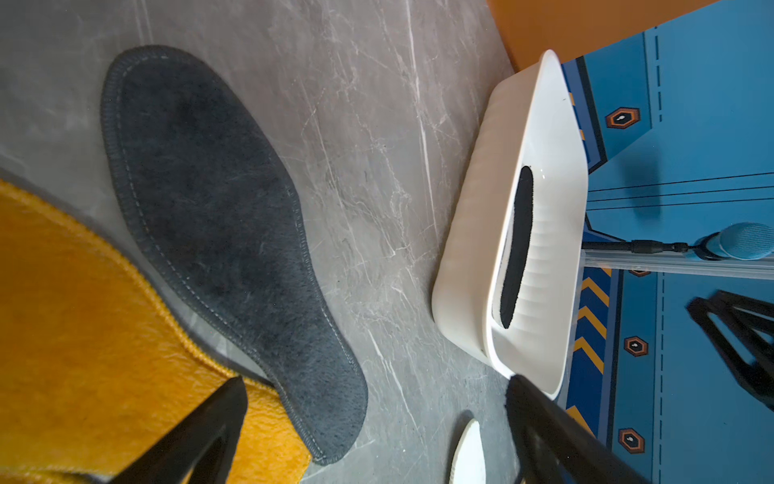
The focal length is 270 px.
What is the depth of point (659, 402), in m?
0.59
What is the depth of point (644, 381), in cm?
61.8
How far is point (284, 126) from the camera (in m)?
0.18
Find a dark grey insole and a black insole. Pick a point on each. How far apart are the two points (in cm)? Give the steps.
Dark grey insole: at (208, 197), depth ≈ 14.5 cm
Black insole: at (525, 188), depth ≈ 42.0 cm
Gap in the image plane ≈ 32.3 cm
Depth gap = 42.0 − 14.5 = 27.5 cm
Distance = √(gap in the image plane² + depth gap²) = √(32.3² + 27.5²) = 42.4 cm
